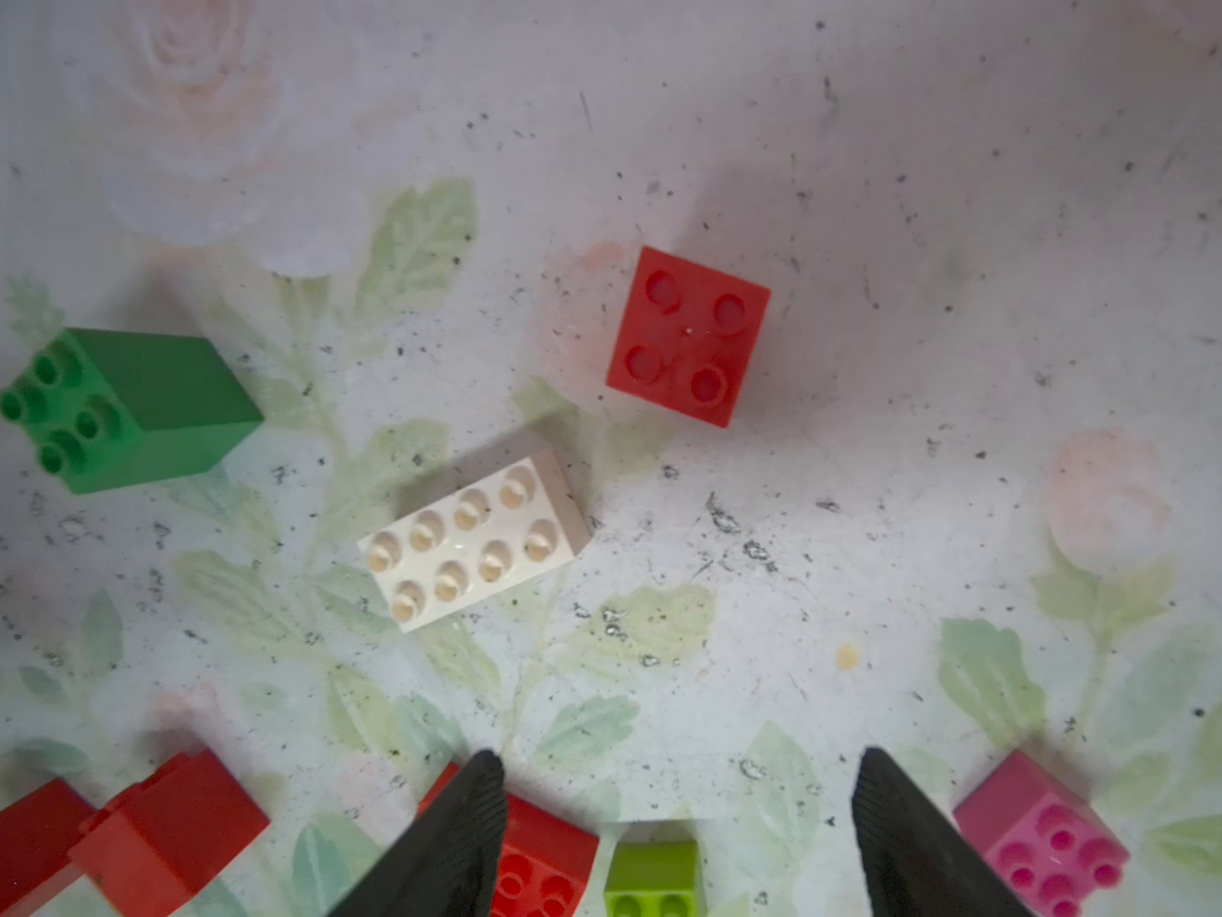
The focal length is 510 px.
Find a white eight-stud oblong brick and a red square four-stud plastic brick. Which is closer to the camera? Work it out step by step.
White eight-stud oblong brick: at (475, 539), depth ≈ 15.6 cm
Red square four-stud plastic brick: at (687, 335), depth ≈ 12.0 cm
Compare the depths: 12.0 < 15.6
Closer: red square four-stud plastic brick
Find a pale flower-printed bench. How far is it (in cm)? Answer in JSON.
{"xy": [990, 319], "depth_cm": 14.8}
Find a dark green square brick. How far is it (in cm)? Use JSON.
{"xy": [125, 408], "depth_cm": 14.3}
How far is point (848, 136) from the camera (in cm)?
14.4
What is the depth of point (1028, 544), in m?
0.158
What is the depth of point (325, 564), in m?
0.185
